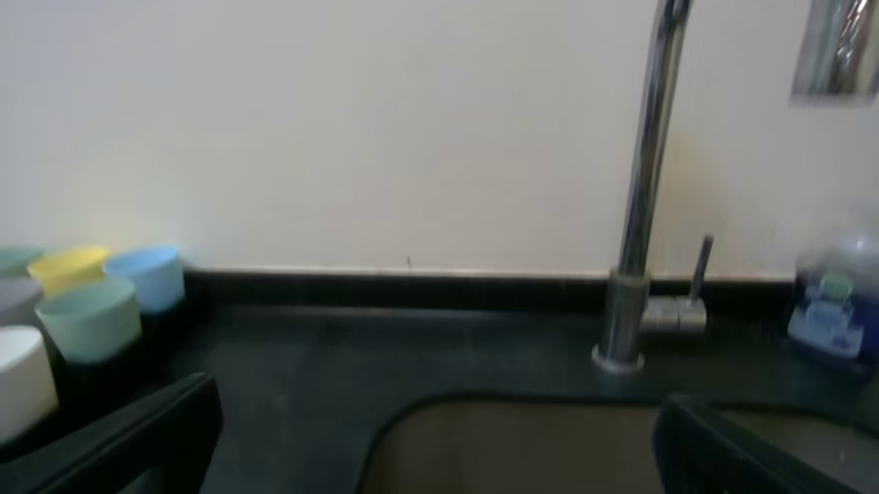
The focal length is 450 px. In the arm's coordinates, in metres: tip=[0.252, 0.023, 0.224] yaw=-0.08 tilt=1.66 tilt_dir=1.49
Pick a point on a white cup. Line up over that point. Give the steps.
White cup: at (29, 397)
Spot straight below the gripper: below the image
Offset right in the image ≈ -0.331 m
Offset up in the image ≈ 0.186 m
Image right, in the arm's axes = (cos(yaw), sin(yaw)) = (cos(-0.08), sin(-0.08)) = (0.997, -0.080)
Image up, in the arm's axes = (-sin(yaw), cos(yaw)) = (0.080, 0.997)
Move = offset right × image right + offset up × image up = -0.331 × (0.997, -0.080) + 0.186 × (0.080, 0.997) = (-0.315, 0.212) m
New position = tip + move = (0.252, 0.023) + (-0.315, 0.212) = (-0.063, 0.235) m
Distance to move = √((-0.315)² + 0.212²) = 0.380 m
Lined up already (within 0.02 m)? 0.380 ≥ 0.02, so no
